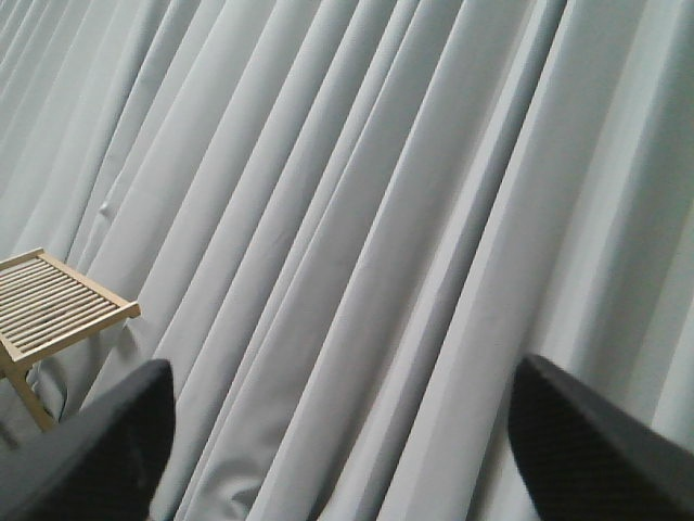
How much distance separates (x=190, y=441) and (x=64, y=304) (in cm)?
36.5

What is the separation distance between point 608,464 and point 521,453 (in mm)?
34

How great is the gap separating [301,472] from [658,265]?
0.504 metres

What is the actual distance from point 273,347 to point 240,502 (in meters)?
0.226

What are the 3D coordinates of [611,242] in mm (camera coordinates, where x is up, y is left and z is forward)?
(7, -286, 589)

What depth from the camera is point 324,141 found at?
871 mm

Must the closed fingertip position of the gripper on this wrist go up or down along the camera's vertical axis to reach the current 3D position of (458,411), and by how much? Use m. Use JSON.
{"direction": "down", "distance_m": 0.158}

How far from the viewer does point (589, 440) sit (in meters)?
0.085

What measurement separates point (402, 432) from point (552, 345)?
212mm

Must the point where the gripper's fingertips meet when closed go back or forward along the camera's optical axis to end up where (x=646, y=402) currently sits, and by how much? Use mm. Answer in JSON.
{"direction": "forward", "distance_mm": 433}

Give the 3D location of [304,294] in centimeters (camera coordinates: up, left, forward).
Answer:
(-6.9, 7.1, 80.2)

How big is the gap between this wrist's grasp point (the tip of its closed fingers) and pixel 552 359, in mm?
538

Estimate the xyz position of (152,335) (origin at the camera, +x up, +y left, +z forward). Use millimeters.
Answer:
(-158, 362, 972)

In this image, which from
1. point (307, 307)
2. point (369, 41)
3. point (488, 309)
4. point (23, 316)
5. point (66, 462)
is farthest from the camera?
point (23, 316)

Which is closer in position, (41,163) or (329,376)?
(329,376)

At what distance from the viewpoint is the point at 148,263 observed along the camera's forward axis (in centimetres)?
106.3

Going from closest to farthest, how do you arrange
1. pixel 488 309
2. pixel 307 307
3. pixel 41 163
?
pixel 488 309
pixel 307 307
pixel 41 163

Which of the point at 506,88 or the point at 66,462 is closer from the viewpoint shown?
the point at 66,462

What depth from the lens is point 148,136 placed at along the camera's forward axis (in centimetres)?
116.2

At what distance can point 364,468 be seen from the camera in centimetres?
66.4

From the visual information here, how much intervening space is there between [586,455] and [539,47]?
70.4 cm

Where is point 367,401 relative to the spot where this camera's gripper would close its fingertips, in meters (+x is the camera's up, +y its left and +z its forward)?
(-0.180, -0.022, 0.625)

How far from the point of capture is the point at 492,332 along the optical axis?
63.7 centimetres

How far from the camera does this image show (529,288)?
0.644m

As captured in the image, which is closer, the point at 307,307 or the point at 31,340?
the point at 307,307

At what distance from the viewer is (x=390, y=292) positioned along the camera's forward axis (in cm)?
75.6

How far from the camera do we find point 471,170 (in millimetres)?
725
